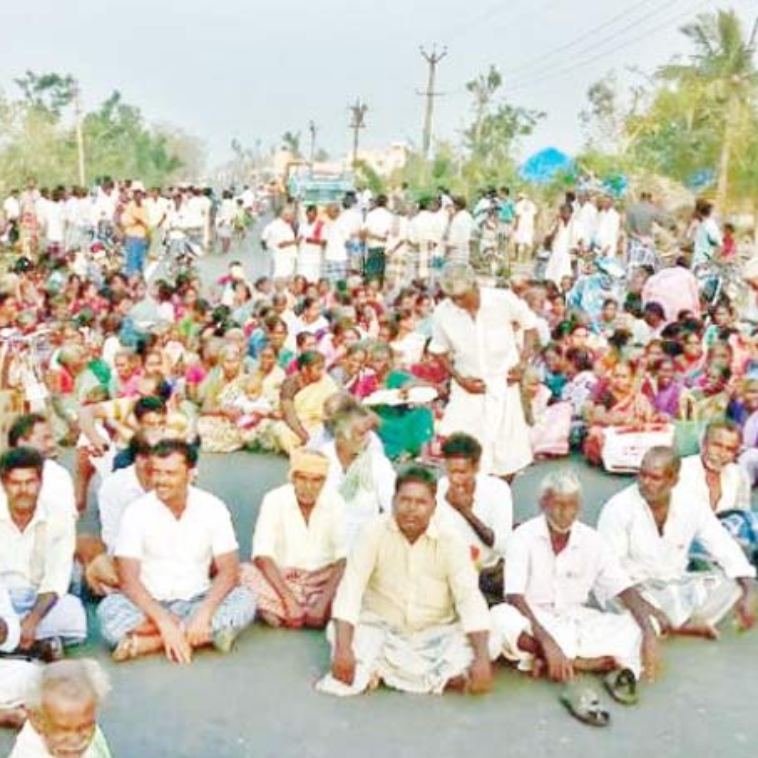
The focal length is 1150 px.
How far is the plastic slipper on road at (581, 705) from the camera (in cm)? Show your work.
Opposite edges: (569, 683), (603, 727)
True size ~ 23.4 cm
Size in pixels = sqrt((603 - 569)**2 + (727 - 683)**2) = 56 px
Distance = focal length * true size / size in pixels = 1150 * 23.4 / 56 = 480.5 cm
